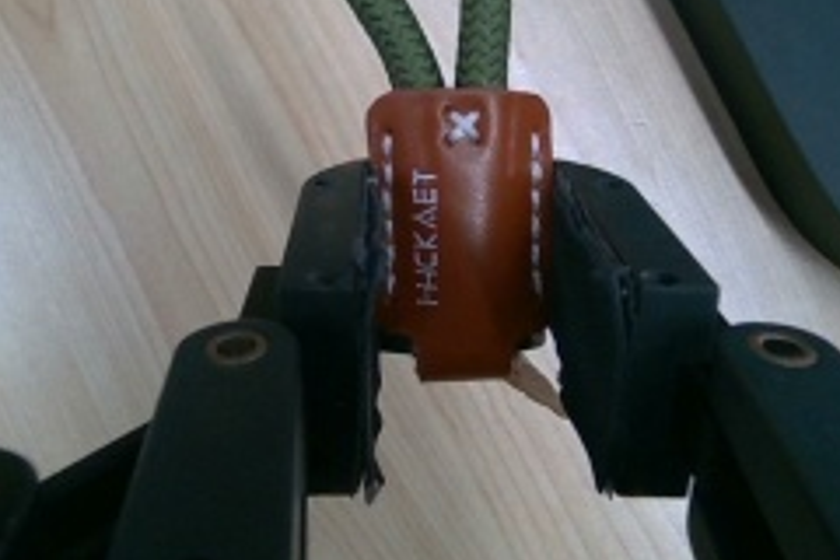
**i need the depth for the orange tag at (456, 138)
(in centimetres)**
Roughly 8.3 cm.

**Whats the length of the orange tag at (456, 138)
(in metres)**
Roughly 0.032 m.

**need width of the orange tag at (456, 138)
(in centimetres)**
Roughly 1.8 cm.

